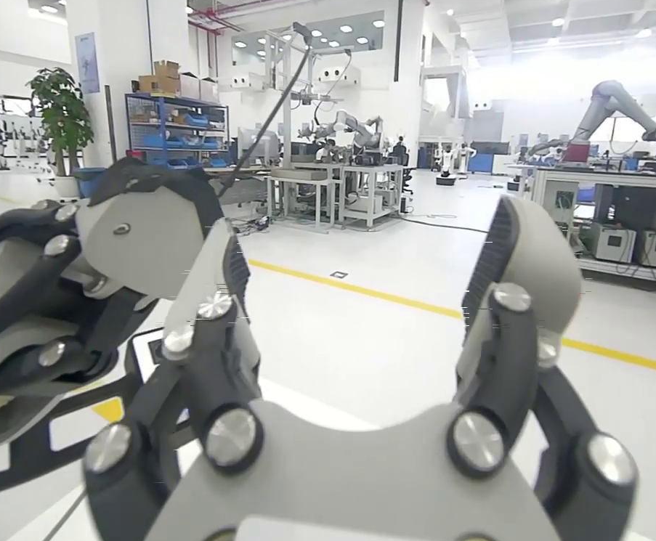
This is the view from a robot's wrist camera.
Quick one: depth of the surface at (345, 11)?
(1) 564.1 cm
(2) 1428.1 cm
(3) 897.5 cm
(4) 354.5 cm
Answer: 1
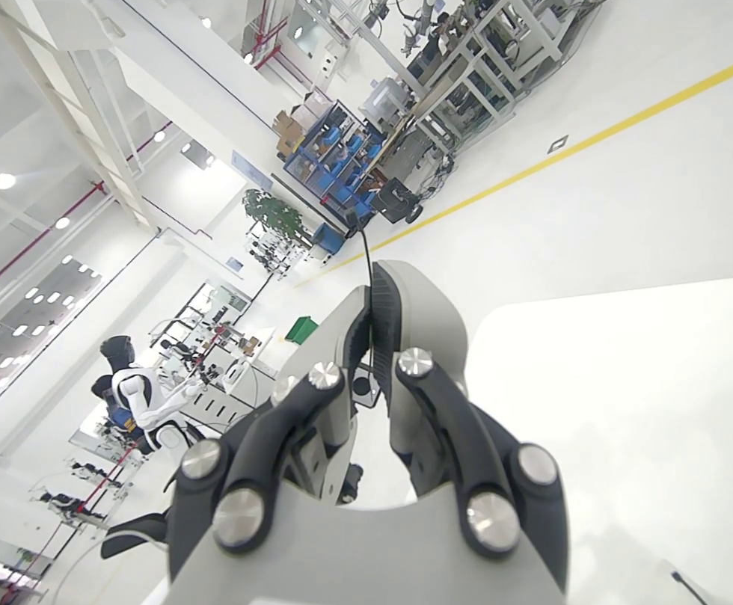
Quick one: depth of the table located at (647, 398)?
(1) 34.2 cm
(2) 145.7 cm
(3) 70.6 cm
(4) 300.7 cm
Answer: 1
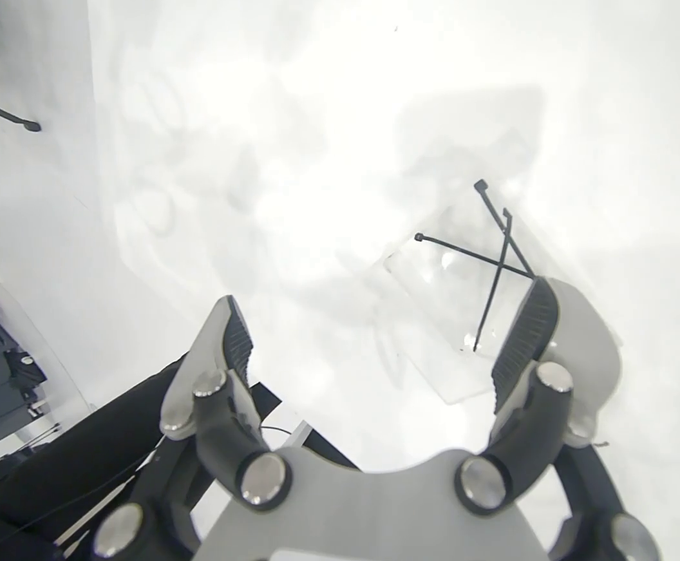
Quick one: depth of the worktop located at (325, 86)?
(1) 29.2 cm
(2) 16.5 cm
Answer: 2
